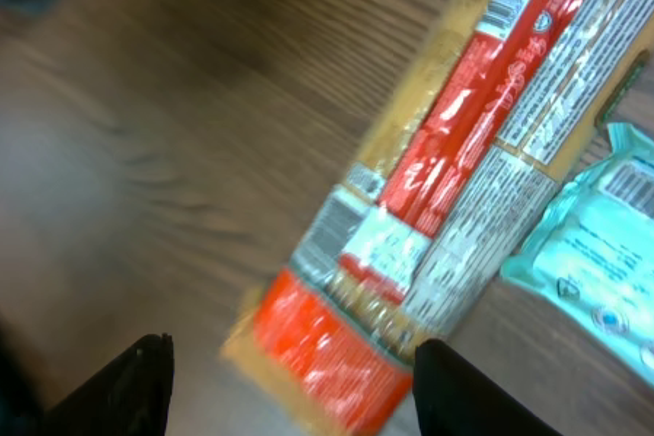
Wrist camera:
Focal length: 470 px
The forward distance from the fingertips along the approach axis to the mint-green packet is 7.9 cm.
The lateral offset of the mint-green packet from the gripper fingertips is 13.0 cm right.
